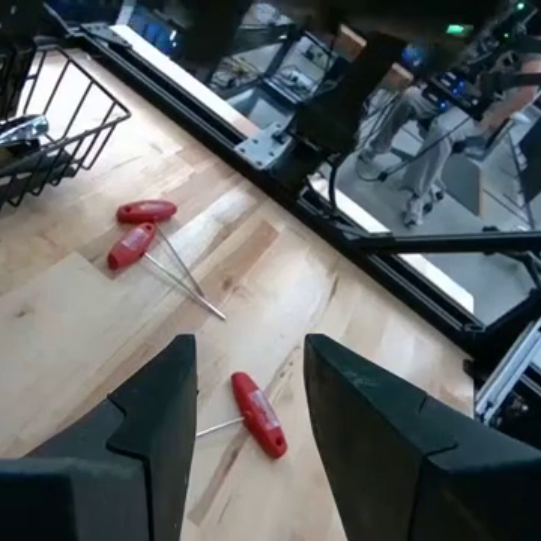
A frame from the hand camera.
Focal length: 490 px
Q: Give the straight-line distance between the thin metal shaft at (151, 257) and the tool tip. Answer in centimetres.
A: ~38.8 cm.
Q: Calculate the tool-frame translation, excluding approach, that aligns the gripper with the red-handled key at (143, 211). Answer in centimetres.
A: Left 8.4 cm, down 5.6 cm.
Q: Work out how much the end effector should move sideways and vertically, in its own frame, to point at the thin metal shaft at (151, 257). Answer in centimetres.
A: Left 7.3 cm, down 9.6 cm.
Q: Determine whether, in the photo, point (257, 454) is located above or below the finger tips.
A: Below.
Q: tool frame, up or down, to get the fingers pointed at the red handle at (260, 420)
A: Down.
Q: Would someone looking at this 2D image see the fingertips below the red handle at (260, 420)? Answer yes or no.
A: No.
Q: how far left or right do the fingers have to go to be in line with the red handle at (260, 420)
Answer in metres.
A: Right 0.029 m.
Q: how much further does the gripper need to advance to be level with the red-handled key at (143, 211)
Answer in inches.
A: ~16.0 in.
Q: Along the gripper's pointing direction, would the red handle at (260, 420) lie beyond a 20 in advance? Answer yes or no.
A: No.
